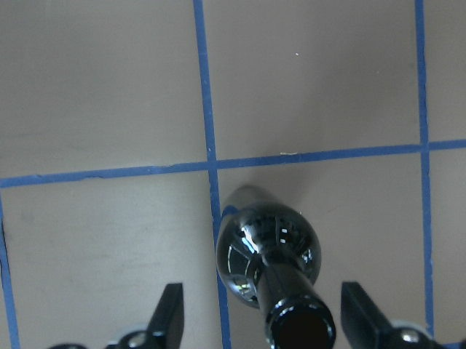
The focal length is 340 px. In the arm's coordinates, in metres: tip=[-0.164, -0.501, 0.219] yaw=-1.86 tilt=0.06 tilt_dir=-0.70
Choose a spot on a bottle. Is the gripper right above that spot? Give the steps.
Bottle: pixel (267, 243)
Going straight down, the gripper lands at: (260, 296)
Offset right in the picture ~ 0.009 m
Offset up in the picture ~ 0.011 m
Picture right, in the arm's axes = (cos(yaw), sin(yaw)) = (cos(-1.86), sin(-1.86)) = (-0.285, -0.958)
Picture up, in the arm's axes = (-sin(yaw), cos(yaw)) = (0.958, -0.285)
Move = offset right * picture right + offset up * picture up = 0.009 * (-0.285, -0.958) + 0.011 * (0.958, -0.285) = (0.008, -0.012) m
Target = tip + move = (-0.164, -0.501) + (0.008, -0.012) = (-0.156, -0.513) m
Length of the move = sqrt(0.008**2 + (-0.012)**2) = 0.014 m
Lined up (within 0.02 m)? 0.014 < 0.02, so yes
